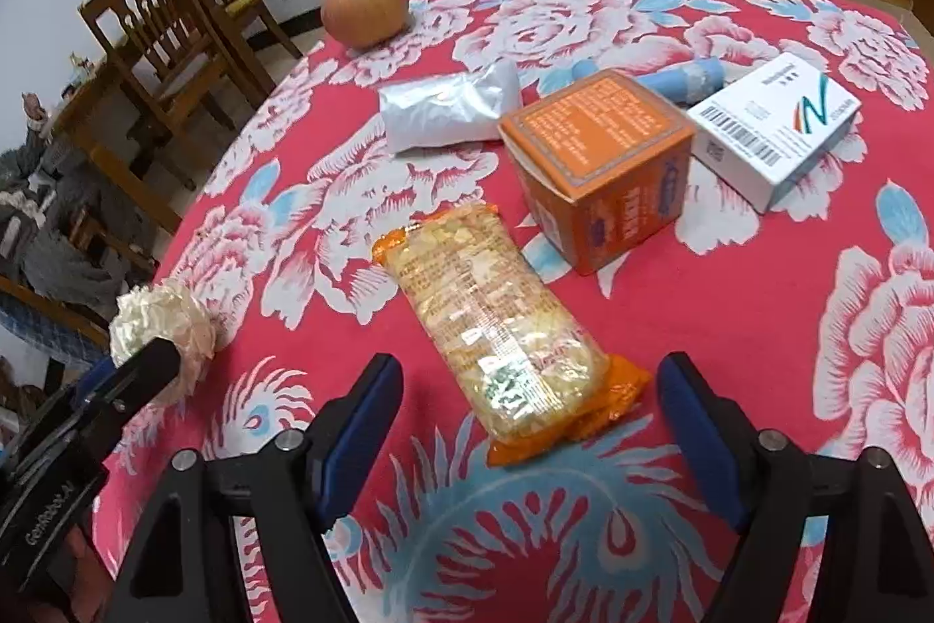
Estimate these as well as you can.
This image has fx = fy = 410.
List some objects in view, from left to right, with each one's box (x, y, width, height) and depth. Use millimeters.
- packaged snack bar: [373, 204, 276, 260]; 107 mm
- silver foil packet: [378, 60, 144, 93]; 173 mm
- orange box: [499, 70, 196, 205]; 111 mm
- blue tube: [637, 57, 89, 48]; 164 mm
- white medicine box: [688, 54, 172, 159]; 137 mm

